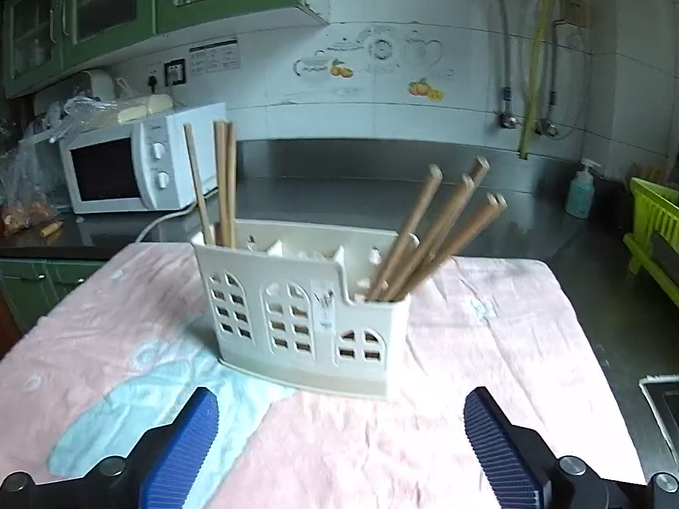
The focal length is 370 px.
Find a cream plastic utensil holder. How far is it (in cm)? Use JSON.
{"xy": [294, 320], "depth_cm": 31.6}
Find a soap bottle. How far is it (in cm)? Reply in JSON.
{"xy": [581, 188], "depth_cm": 80.1}
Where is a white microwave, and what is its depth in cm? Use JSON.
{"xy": [133, 166], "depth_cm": 77.7}
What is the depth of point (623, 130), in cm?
70.8
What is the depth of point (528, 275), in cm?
52.5
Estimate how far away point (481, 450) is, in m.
0.095
